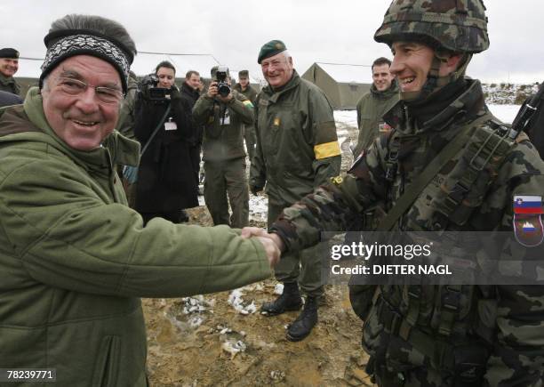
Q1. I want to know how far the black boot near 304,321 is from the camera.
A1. 9.2 feet

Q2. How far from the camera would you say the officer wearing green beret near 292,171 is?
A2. 9.6 feet

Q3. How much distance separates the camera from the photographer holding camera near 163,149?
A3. 11.7 feet

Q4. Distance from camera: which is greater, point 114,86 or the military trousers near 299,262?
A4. the military trousers near 299,262

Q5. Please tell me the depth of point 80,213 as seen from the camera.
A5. 4.5 feet

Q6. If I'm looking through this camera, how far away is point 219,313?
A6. 9.8 feet

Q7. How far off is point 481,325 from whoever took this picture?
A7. 5.2 feet

